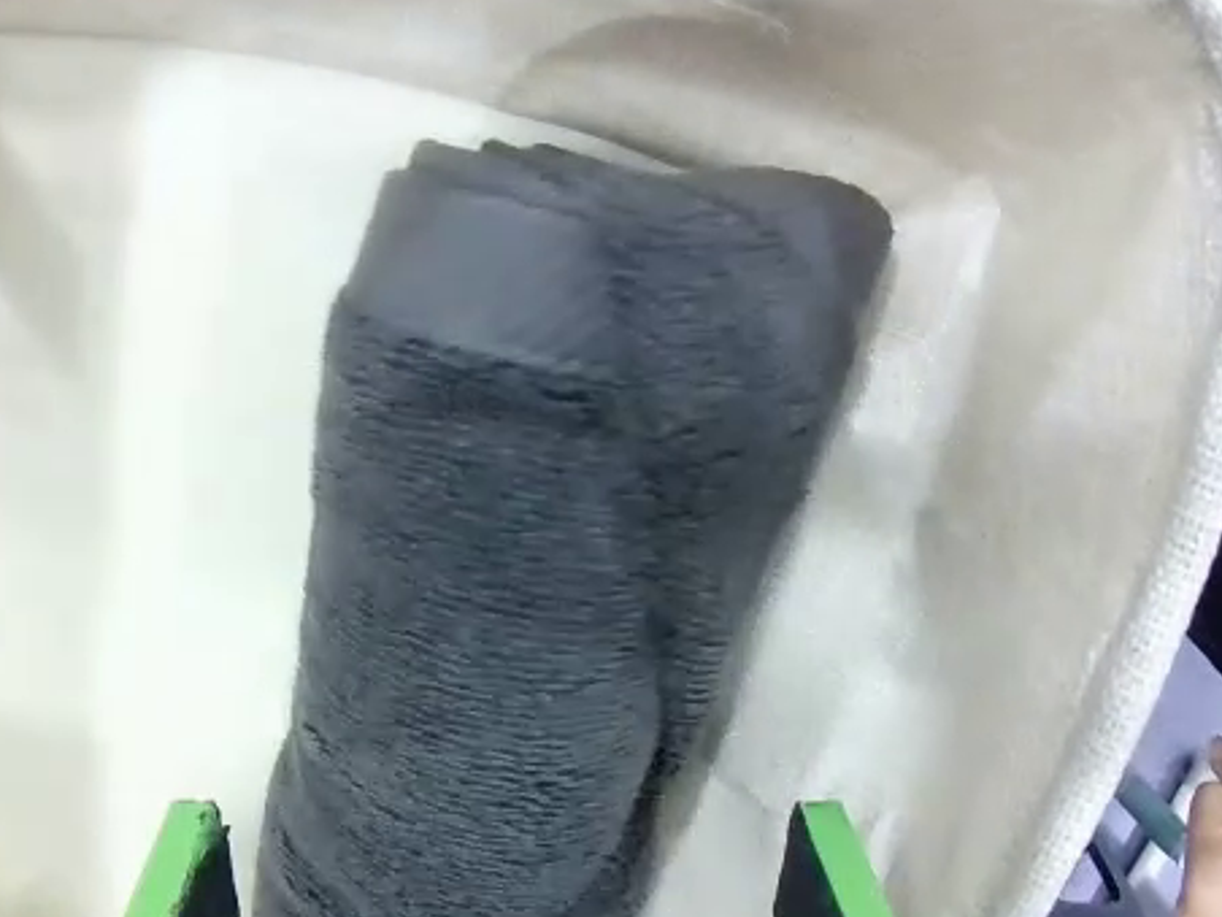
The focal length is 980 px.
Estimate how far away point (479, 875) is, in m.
0.14
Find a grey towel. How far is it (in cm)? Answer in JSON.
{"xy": [588, 361], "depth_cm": 11.7}
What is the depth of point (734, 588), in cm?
14.2
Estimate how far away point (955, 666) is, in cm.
15.1
